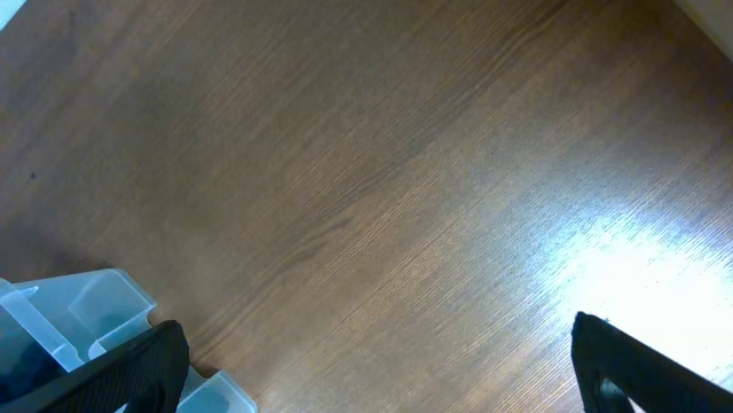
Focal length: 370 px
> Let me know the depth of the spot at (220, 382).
405 mm from the camera.
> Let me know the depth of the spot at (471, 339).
389 mm from the camera.
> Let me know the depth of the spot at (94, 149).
416 mm from the camera.
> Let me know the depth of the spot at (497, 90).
376 mm from the camera.
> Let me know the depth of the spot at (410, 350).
395 mm from the camera.
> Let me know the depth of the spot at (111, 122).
413 mm from the camera.
